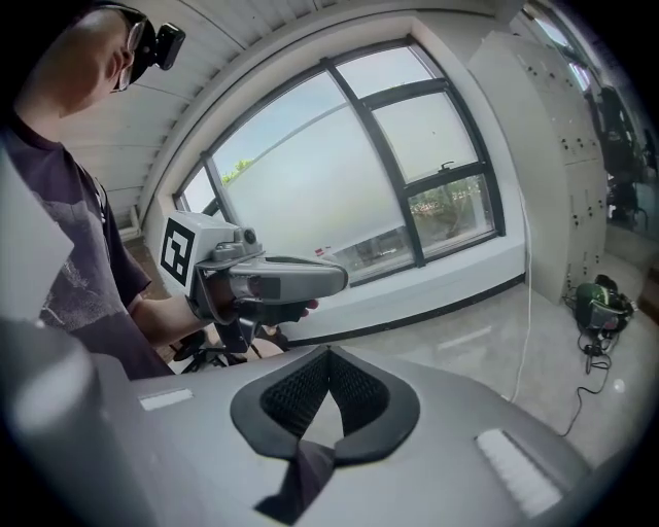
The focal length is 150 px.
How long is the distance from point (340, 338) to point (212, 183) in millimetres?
2172

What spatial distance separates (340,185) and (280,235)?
0.744 m

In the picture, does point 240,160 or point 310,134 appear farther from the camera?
point 240,160

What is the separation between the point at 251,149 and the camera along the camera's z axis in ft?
4.112

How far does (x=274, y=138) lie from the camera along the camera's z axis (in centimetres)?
117.7

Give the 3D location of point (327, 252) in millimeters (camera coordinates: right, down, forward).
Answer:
(-9, -140, 1406)

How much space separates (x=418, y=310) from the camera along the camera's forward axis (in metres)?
1.178

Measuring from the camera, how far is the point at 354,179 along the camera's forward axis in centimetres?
118.4

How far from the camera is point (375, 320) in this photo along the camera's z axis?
4.285ft

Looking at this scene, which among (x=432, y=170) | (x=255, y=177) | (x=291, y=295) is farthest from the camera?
(x=255, y=177)

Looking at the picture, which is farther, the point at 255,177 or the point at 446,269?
the point at 255,177

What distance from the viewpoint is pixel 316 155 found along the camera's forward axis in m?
1.174

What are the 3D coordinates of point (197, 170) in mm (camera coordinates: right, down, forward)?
(-1664, -1238, 1422)

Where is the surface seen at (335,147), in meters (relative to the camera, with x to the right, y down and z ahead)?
(0.053, -1.015, 1.118)

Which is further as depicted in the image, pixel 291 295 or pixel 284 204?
pixel 284 204

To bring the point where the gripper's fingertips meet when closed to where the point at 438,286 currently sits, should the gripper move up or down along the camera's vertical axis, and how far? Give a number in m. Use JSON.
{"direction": "down", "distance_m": 0.092}

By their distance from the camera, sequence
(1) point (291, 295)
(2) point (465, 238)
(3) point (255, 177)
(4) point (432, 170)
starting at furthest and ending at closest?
(3) point (255, 177) > (2) point (465, 238) > (4) point (432, 170) > (1) point (291, 295)

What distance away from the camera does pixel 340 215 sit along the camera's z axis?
131.9 centimetres

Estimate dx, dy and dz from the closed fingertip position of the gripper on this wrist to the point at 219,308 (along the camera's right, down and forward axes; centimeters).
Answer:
(-9.7, -1.5, 2.2)

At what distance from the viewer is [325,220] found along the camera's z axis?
1.361m

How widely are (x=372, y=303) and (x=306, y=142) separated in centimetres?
150.9

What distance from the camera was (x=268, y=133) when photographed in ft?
3.829

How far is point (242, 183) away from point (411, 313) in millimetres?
2062

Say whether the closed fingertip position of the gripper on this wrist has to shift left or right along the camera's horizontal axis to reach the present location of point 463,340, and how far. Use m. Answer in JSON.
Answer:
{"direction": "right", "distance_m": 0.965}

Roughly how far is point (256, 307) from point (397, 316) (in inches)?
52.32

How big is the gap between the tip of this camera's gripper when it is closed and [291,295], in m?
0.042

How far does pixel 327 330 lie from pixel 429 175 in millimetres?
1673
